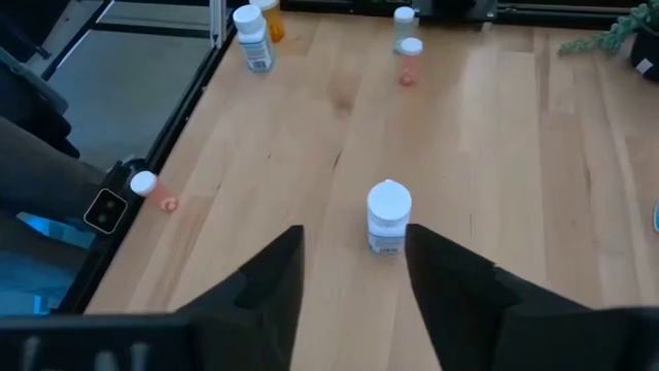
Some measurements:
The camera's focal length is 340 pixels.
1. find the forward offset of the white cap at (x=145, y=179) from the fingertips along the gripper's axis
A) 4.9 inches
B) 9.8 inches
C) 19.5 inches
B
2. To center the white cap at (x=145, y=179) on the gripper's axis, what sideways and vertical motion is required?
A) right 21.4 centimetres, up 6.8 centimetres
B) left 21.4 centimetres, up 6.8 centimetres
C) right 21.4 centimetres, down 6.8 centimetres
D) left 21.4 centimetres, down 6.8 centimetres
D
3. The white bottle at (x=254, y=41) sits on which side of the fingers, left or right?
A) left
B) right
A
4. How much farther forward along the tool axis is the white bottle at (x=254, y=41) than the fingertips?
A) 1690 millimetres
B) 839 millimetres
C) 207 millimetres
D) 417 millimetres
D
